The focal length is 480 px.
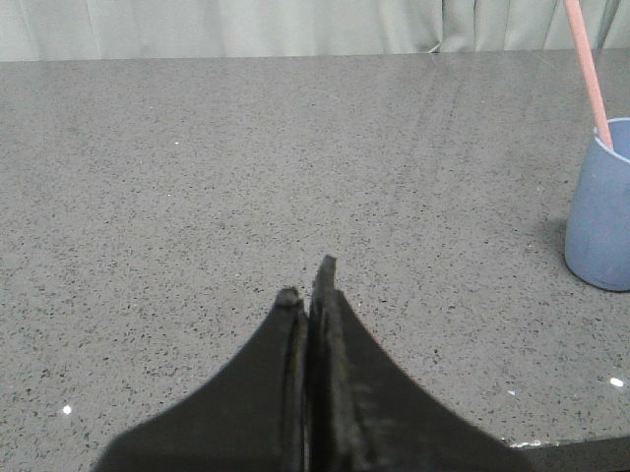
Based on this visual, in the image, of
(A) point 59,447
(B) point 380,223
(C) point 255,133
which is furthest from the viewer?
(C) point 255,133

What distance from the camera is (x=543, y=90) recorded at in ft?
2.157

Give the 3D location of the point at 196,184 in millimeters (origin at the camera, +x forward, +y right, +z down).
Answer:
(460, -114, -28)

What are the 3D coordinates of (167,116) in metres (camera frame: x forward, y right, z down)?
(0.580, -0.177, -0.117)

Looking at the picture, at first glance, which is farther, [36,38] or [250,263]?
[36,38]

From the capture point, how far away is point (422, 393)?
2.94 inches

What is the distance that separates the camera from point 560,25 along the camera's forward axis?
784mm

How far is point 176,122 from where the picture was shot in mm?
566

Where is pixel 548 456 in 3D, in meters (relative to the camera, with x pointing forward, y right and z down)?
(0.257, 0.123, 0.128)

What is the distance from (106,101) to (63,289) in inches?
13.43

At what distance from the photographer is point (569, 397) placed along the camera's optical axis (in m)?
0.280

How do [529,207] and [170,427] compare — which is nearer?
[170,427]

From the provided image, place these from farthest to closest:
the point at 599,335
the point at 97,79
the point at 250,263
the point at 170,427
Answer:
the point at 97,79
the point at 250,263
the point at 599,335
the point at 170,427

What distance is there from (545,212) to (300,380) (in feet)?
1.301

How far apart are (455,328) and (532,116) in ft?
1.226

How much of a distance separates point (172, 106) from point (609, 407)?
533 mm

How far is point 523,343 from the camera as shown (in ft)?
1.021

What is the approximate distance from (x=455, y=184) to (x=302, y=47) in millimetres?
409

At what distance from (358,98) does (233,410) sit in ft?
1.956

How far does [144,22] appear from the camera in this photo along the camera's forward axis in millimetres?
710

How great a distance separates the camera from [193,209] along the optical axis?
42.6 centimetres

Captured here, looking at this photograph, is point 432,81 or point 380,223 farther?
point 432,81

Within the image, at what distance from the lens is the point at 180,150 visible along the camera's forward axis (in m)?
0.512
